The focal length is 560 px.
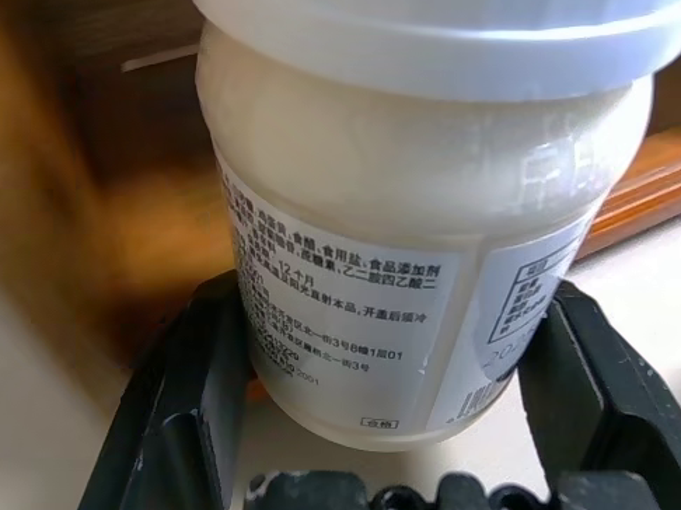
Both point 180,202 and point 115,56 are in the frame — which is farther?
point 115,56

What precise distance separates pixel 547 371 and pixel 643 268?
0.354ft

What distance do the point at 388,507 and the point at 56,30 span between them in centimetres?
21.5

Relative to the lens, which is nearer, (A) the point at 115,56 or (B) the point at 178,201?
(B) the point at 178,201

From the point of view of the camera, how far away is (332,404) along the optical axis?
0.278 feet

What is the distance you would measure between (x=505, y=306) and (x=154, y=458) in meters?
0.046

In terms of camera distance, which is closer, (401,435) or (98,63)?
(401,435)

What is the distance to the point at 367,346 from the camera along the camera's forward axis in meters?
0.072

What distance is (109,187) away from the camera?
170mm

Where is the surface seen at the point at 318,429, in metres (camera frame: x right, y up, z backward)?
(-0.004, -0.030, -0.094)

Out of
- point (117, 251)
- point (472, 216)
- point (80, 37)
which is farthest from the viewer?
point (80, 37)

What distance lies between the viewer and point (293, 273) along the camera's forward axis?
0.067 m

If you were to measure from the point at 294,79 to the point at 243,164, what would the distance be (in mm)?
12

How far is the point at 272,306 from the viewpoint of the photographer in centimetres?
7.5

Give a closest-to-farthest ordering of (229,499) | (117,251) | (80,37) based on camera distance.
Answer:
(229,499)
(117,251)
(80,37)

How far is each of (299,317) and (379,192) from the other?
0.024 meters

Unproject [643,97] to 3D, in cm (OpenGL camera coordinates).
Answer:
(3.4, 1.8, -6.1)

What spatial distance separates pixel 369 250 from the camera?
0.197 ft

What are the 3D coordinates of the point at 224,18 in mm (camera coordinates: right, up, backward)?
(-11, 23, -55)

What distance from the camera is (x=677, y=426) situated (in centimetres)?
6.6

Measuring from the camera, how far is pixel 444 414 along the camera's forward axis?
0.086 meters

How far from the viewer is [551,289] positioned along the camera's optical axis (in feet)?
0.241
